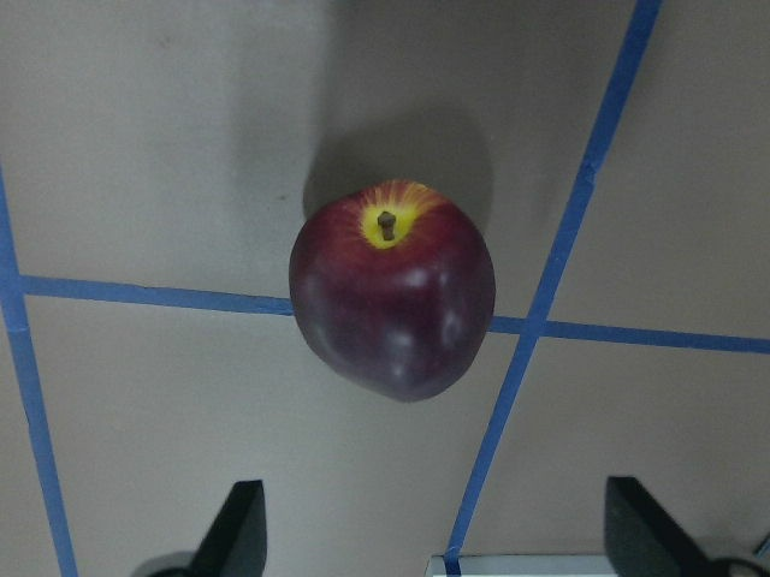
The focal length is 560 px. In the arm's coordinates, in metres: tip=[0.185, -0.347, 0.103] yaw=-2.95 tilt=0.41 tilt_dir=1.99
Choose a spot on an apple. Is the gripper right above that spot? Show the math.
Apple: pixel (391, 273)
Going straight down, the gripper lands at: (410, 388)
Offset right in the image ≈ -0.005 m
Offset up in the image ≈ 0.043 m
Image right, in the arm's axes = (cos(yaw), sin(yaw)) = (cos(-2.95), sin(-2.95)) = (-0.982, -0.190)
Image up, in the arm's axes = (-sin(yaw), cos(yaw)) = (0.190, -0.982)
Move = offset right × image right + offset up × image up = -0.005 × (-0.982, -0.190) + 0.043 × (0.190, -0.982) = (0.013, -0.041) m
Target = tip + move = (0.185, -0.347) + (0.013, -0.041) = (0.198, -0.388) m
Length of the move = √(0.013² + (-0.041)²) = 0.043 m
Lined up (within 0.02 m)? 0.043 ≥ 0.02, so no
